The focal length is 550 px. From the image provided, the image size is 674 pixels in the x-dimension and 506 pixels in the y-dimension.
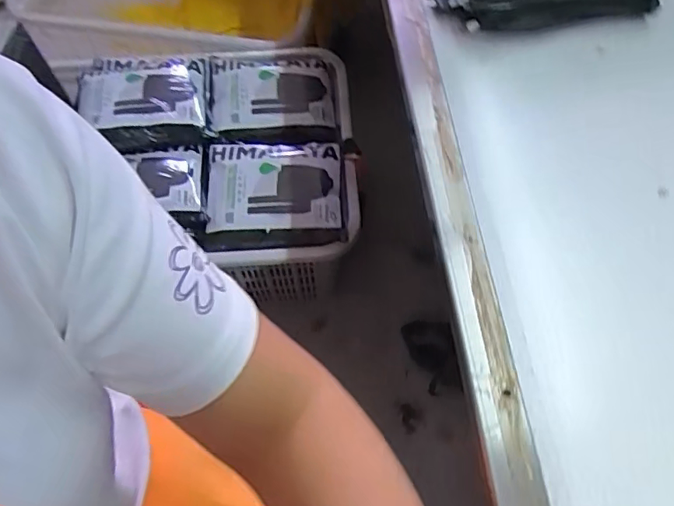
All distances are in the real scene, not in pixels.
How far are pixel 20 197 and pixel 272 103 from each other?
41.79 inches

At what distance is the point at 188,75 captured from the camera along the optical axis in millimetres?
1217

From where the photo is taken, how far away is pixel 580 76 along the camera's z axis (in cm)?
84.5

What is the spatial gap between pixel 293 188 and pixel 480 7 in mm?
509

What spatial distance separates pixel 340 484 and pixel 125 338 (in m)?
0.13

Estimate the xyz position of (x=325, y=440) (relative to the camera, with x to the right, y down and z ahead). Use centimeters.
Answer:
(-0.6, 9.8, 28.8)

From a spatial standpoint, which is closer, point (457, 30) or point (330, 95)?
point (457, 30)

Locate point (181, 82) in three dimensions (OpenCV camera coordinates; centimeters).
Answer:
(-33.9, -37.3, 120.0)

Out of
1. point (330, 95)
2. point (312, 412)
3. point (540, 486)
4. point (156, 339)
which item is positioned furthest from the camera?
point (330, 95)

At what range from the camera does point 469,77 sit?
0.86 meters

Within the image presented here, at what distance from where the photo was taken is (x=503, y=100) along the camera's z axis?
88.2 centimetres

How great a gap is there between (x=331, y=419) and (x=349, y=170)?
0.93m

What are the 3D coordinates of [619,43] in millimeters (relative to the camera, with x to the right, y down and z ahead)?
(423, -314, 824)

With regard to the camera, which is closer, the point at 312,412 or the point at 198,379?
the point at 198,379

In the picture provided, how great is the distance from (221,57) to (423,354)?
842mm

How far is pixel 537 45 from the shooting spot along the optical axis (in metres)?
0.81

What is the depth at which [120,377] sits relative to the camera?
25.9cm

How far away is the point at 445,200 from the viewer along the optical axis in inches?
26.65

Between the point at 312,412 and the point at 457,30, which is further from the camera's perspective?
the point at 457,30

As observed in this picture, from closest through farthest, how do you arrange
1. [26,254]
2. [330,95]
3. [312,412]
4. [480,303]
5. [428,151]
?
1. [26,254]
2. [312,412]
3. [480,303]
4. [428,151]
5. [330,95]

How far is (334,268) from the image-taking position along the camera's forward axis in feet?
4.71

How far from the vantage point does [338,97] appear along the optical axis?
126.7 centimetres

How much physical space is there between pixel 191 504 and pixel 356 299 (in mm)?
1007
